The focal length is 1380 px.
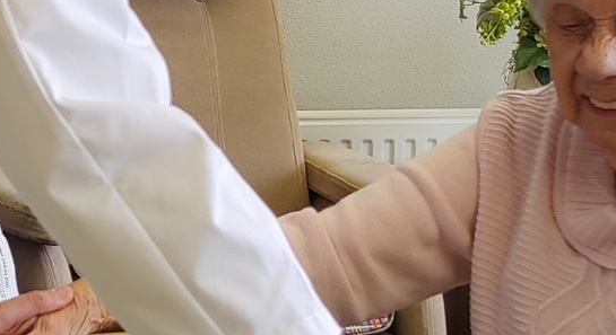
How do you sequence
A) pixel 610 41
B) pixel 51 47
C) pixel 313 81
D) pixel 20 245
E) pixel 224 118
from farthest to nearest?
pixel 313 81 → pixel 224 118 → pixel 20 245 → pixel 610 41 → pixel 51 47

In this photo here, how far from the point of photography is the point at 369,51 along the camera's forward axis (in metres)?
3.52

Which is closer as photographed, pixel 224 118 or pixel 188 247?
pixel 188 247

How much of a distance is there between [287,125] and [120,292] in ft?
7.09

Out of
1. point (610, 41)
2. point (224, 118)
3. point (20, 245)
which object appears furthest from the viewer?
point (224, 118)

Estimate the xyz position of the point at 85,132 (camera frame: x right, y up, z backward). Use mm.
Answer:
(-120, 19, -754)

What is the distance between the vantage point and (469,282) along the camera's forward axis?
1776 mm

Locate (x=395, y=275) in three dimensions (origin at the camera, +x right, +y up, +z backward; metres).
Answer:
(0.11, -0.13, -1.71)

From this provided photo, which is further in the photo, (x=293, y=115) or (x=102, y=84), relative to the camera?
(x=293, y=115)

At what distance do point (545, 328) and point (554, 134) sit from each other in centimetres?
25

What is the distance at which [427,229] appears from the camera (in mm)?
1702

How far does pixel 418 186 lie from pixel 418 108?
189 cm

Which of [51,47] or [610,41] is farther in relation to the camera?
[610,41]

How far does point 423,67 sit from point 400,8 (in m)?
0.17

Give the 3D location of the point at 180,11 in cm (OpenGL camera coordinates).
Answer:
(-27, 33, -296)

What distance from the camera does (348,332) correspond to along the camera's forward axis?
2413 mm

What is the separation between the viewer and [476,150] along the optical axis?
1.72m

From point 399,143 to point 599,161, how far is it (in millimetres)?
1928

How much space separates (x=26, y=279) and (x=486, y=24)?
1.11m

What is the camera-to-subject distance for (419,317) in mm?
2415

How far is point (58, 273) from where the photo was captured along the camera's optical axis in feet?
7.77

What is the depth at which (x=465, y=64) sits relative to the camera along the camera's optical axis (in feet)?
11.8

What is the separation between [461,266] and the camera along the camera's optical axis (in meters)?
1.75
